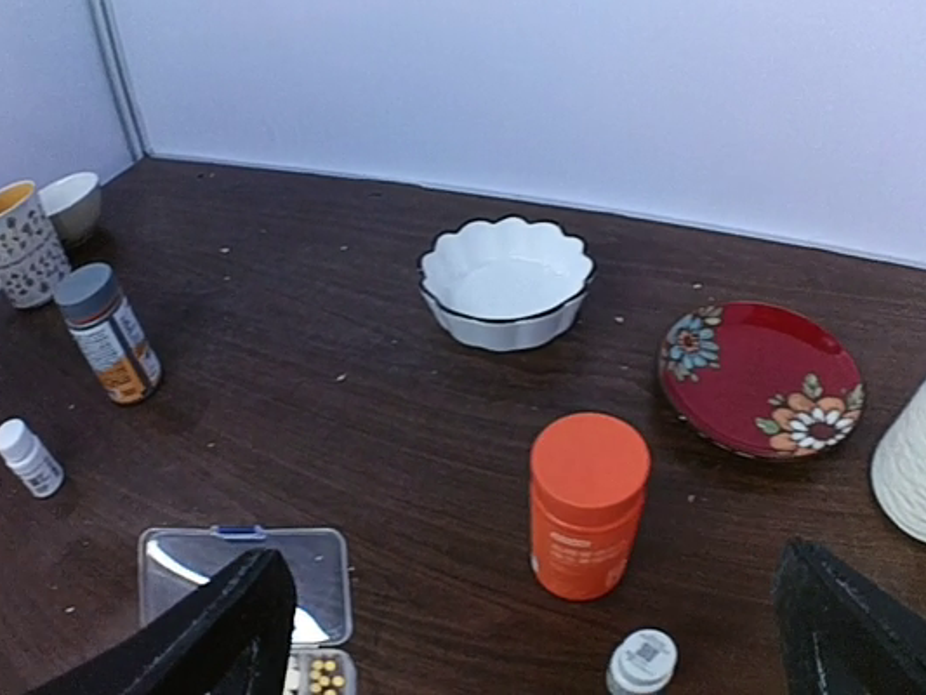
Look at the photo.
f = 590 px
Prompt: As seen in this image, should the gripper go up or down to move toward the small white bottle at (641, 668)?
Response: down

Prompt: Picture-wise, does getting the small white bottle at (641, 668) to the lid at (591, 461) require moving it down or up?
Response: up

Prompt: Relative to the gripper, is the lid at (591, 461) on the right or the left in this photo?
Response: right

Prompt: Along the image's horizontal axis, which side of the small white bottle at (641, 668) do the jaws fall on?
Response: left

